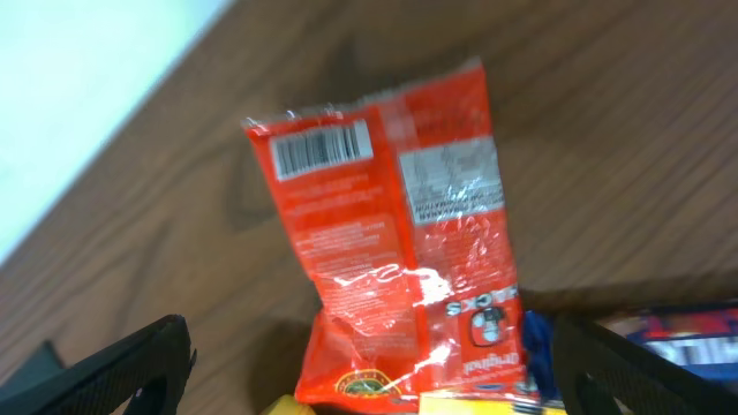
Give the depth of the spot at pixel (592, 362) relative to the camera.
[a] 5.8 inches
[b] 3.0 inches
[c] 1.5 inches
b
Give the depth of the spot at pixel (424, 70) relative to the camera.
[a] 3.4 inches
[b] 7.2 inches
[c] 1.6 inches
b
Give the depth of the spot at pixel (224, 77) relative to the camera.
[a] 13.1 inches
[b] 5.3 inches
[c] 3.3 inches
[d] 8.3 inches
d
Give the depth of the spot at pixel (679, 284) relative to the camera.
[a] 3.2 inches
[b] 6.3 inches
b
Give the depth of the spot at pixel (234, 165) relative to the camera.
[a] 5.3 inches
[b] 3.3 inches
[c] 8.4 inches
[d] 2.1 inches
c
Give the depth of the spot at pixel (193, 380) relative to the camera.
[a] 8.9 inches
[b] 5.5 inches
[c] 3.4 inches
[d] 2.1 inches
a
